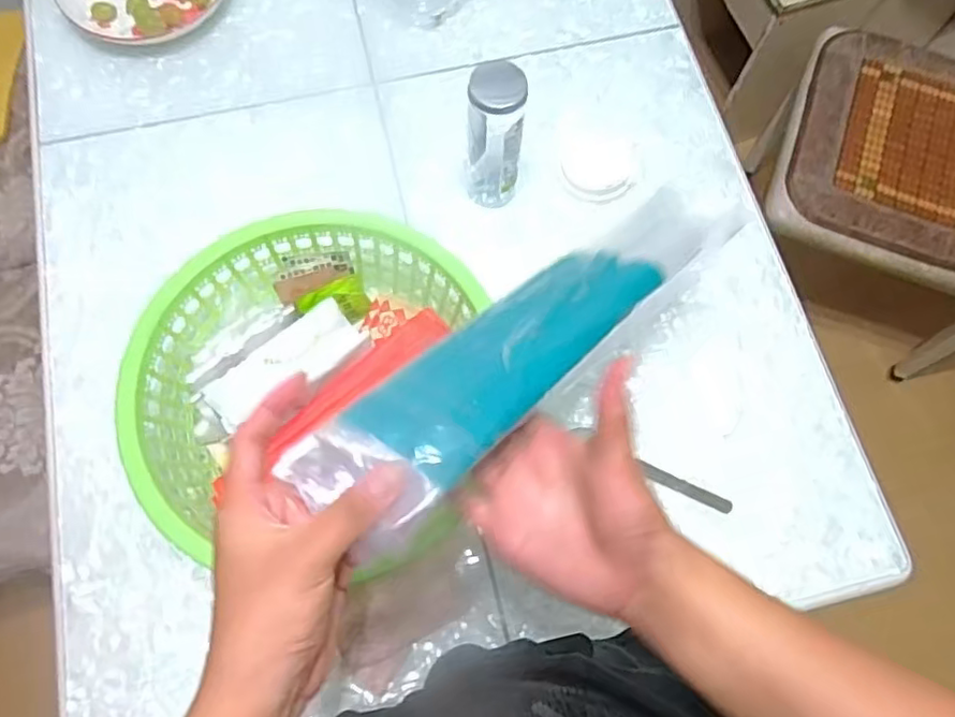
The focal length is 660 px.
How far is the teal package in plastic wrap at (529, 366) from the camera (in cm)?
41.5
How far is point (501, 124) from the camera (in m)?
0.638
